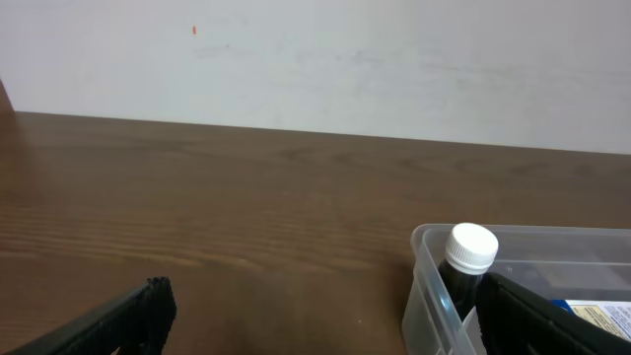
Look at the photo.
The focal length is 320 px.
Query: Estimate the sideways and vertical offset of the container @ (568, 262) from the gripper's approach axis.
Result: 21.3 centimetres right, then 11.1 centimetres down.
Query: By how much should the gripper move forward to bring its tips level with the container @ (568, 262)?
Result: 14.0 centimetres.
